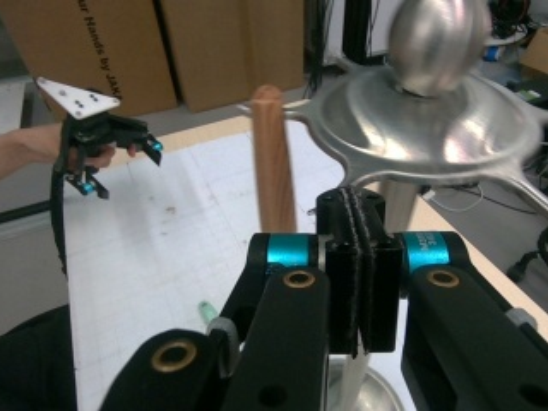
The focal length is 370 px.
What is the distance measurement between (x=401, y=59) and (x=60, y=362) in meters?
0.65

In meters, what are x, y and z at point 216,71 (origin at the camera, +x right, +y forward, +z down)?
(-0.306, 2.050, -0.730)

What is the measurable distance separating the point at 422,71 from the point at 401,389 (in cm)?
41.4

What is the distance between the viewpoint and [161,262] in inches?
23.15

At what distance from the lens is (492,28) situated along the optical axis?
8.039 ft

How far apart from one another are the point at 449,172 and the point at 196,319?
46.6 cm

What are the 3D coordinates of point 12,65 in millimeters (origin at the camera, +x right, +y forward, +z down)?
(-1645, 2503, -885)

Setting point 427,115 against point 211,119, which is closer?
point 427,115

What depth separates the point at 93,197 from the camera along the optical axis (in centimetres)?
70.7

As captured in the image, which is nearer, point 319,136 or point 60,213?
point 319,136

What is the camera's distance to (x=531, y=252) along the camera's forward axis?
1186 millimetres

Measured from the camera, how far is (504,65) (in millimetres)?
2404

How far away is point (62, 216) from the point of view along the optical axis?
68.0 cm

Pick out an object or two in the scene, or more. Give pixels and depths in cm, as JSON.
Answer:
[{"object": "disc", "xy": [425, 129], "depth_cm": 11.6}]

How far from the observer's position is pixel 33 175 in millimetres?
1785

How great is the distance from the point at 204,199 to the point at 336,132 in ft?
1.90

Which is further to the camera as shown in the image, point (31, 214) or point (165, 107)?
point (165, 107)

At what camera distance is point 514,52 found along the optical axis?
8.327 ft
